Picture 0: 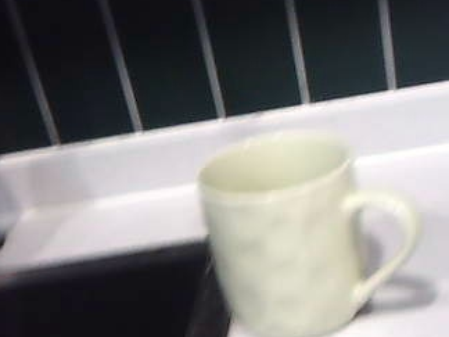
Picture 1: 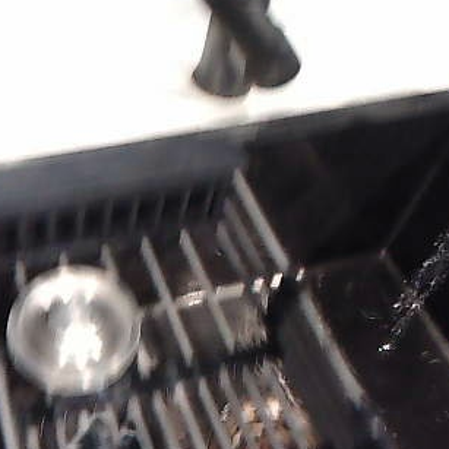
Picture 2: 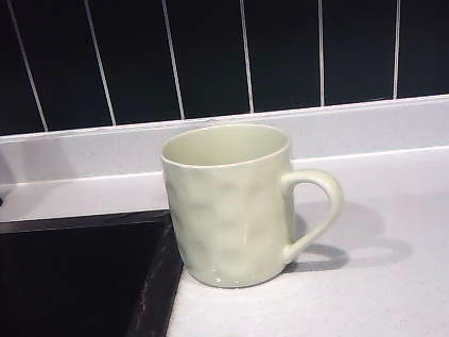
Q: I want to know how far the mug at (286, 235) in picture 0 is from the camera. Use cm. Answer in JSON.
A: {"answer_cm": 32}
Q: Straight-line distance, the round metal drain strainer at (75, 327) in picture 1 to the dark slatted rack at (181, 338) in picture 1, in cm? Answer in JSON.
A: {"answer_cm": 7}
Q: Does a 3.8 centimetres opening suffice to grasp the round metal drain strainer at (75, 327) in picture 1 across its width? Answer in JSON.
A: {"answer": false}
